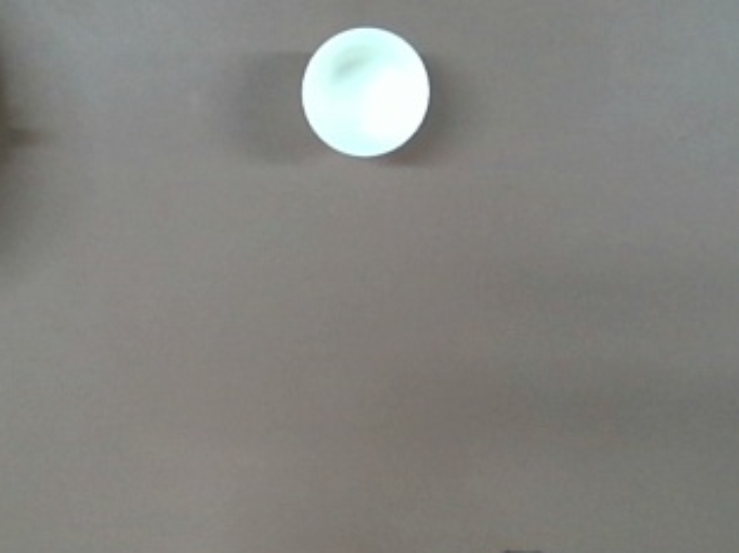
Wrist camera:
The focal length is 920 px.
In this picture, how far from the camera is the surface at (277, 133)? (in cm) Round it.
64 cm
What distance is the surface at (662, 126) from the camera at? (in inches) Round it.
26 in
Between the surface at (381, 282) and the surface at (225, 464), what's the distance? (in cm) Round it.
18 cm
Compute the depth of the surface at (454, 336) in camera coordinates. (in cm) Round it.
67 cm
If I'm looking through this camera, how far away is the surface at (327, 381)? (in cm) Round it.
67 cm
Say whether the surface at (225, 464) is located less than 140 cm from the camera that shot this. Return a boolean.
True
